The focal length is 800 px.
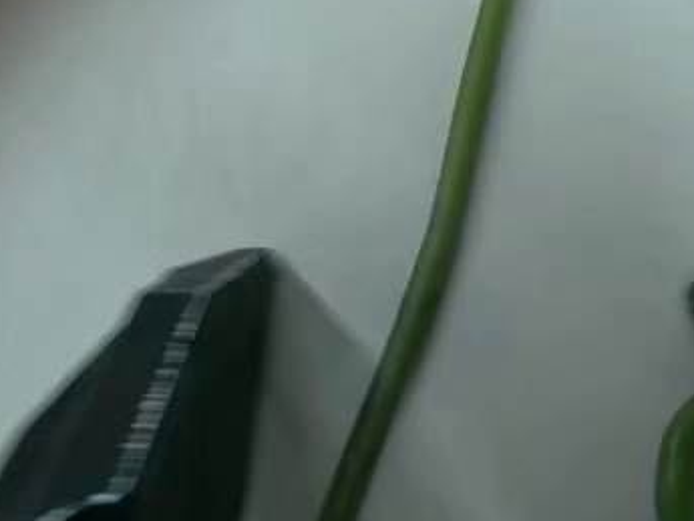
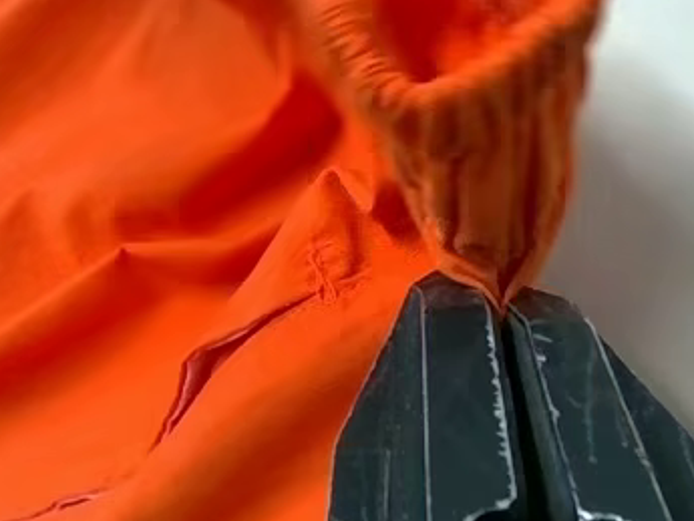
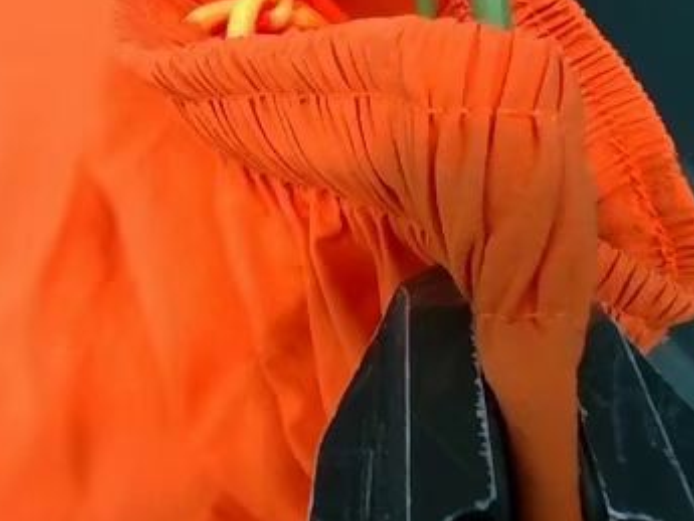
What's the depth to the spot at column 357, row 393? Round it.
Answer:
7 centimeters
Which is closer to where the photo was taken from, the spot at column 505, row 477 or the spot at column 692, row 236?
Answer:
The spot at column 505, row 477
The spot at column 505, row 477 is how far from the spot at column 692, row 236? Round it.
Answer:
7 centimeters
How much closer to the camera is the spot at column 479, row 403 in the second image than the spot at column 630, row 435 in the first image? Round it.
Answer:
3 centimeters
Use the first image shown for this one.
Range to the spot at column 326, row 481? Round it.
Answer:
10 centimeters
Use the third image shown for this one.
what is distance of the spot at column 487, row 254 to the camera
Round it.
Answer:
7 centimeters
